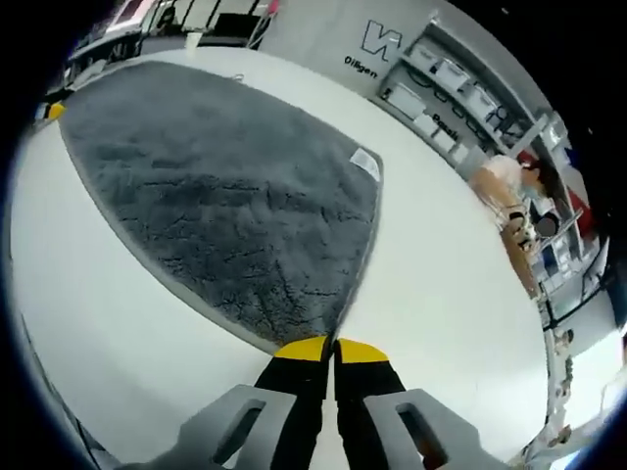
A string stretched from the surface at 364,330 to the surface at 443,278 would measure 0.11 m.
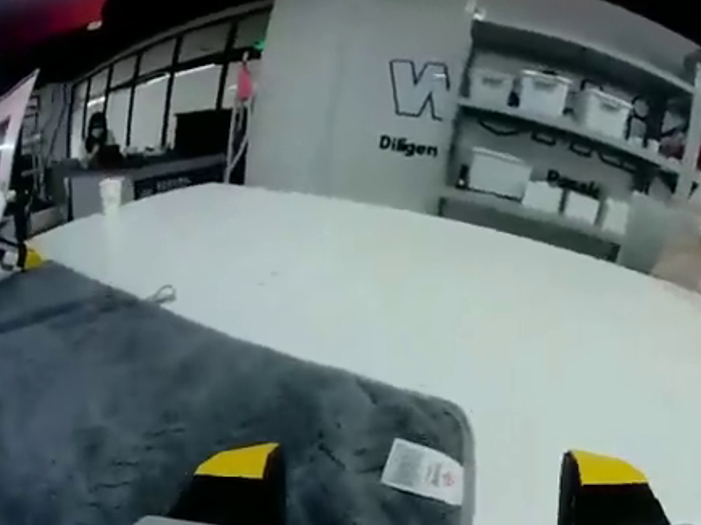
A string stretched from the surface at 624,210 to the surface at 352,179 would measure 2.03 m.
